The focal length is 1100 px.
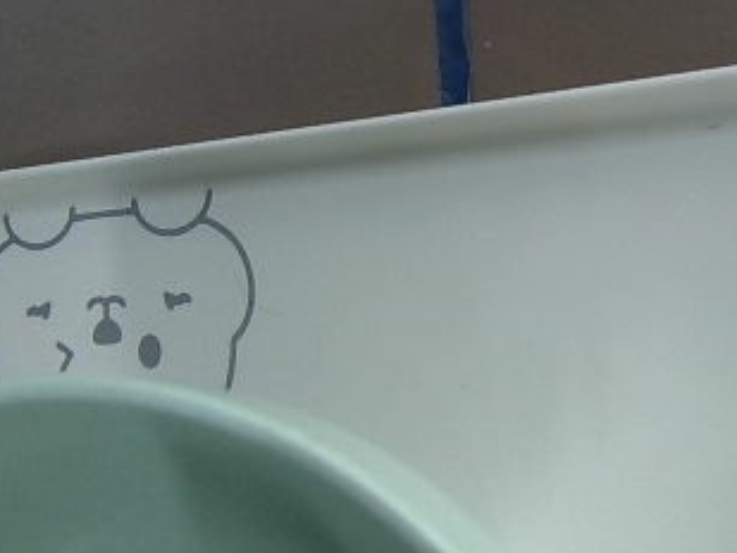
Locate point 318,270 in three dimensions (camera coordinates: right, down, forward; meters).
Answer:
(-0.014, -0.002, 0.326)

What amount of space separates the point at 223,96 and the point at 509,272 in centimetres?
11.2

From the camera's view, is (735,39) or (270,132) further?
(270,132)

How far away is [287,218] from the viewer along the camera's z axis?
13.08 inches

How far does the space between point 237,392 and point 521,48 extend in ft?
0.433

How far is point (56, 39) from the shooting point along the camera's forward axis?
38.4 centimetres

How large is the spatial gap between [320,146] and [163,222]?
6.3 cm

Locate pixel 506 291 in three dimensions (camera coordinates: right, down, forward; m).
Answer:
(0.037, 0.004, 0.296)

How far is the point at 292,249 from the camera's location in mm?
331

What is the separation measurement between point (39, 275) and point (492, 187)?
0.165m

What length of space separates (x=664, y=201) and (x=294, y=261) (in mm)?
113

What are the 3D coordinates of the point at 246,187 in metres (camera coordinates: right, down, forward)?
(-0.036, -0.027, 0.340)

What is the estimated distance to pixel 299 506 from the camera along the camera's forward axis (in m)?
0.204

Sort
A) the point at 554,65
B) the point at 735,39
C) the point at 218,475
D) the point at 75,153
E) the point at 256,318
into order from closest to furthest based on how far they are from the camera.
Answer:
the point at 218,475, the point at 735,39, the point at 554,65, the point at 256,318, the point at 75,153

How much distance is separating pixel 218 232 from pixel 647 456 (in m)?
0.148

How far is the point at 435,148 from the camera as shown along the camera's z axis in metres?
0.307

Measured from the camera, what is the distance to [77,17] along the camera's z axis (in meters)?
0.380

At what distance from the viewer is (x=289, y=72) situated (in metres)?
0.336

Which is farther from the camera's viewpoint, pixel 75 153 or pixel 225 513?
pixel 75 153

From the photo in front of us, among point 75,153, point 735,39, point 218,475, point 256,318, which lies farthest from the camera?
point 75,153

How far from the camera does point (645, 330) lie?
276mm

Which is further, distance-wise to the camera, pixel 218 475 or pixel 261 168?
pixel 261 168

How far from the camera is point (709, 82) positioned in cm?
26.5
